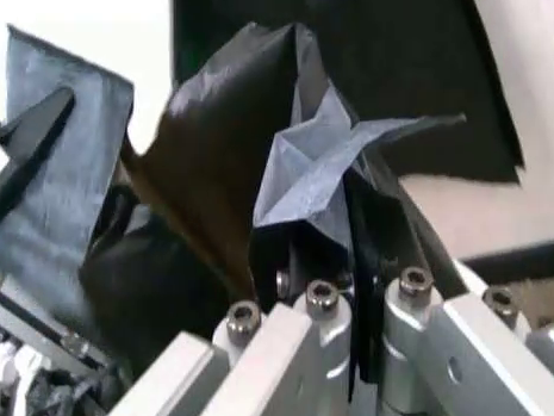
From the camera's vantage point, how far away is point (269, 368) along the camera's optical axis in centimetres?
7.0

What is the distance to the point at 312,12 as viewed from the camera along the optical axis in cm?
36.1

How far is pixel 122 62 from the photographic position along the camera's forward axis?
538mm

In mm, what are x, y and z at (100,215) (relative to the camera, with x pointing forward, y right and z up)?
(206, -91, -2)

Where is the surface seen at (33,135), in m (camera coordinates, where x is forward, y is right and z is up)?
(0.194, -0.119, 0.027)

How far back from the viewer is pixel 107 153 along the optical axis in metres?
0.206

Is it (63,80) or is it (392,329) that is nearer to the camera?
(392,329)

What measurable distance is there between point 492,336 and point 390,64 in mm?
326

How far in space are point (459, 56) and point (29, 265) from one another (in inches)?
13.06

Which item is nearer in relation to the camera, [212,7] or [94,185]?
[94,185]

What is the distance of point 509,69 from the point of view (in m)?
0.367

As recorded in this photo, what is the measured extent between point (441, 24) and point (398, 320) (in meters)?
0.288

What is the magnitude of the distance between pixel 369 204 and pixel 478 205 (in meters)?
0.436

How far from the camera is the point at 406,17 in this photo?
1.071 ft

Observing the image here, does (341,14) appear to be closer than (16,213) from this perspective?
No

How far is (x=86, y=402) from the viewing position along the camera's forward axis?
0.889m

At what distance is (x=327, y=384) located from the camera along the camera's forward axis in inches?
3.54
